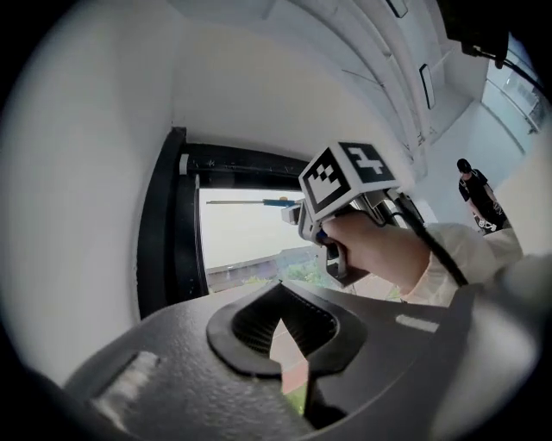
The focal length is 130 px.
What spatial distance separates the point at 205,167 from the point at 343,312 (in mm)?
296

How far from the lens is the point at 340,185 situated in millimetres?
107

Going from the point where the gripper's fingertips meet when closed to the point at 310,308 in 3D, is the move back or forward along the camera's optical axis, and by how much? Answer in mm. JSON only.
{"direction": "back", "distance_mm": 41}

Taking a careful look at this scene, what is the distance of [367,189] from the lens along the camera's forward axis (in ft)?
0.300

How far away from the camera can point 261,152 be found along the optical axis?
40.6 centimetres

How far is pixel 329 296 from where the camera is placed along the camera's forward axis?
75 mm

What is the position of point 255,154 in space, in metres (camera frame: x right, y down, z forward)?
(-0.073, -0.201, 0.385)

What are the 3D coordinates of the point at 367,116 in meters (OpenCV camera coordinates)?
(0.341, -0.389, 0.365)

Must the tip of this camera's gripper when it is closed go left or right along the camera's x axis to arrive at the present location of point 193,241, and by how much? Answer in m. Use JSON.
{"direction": "left", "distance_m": 0.140}

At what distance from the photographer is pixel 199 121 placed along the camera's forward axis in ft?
0.834

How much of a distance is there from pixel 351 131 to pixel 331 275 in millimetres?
541

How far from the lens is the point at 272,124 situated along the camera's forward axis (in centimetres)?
33.3

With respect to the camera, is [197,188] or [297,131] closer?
[197,188]

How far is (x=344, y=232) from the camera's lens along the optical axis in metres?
0.137

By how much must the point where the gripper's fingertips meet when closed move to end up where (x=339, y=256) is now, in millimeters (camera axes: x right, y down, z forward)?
(66, -6, 38)

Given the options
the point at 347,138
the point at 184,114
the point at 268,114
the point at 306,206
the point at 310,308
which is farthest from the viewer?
the point at 347,138

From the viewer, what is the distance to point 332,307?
0.063 metres

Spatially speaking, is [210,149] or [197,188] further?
[210,149]

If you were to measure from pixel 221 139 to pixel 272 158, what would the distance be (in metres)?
0.171

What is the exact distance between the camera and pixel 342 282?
13.6 centimetres

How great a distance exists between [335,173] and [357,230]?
6.7 centimetres

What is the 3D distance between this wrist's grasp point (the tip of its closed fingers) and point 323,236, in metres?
0.075

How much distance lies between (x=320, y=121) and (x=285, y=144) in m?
0.142

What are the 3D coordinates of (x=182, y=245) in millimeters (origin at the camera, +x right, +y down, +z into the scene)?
(-144, 41, 168)

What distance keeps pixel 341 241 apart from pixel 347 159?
0.298 feet

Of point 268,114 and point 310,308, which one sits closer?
point 310,308

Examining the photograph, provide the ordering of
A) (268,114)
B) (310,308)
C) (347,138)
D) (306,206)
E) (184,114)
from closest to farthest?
(310,308)
(306,206)
(184,114)
(268,114)
(347,138)
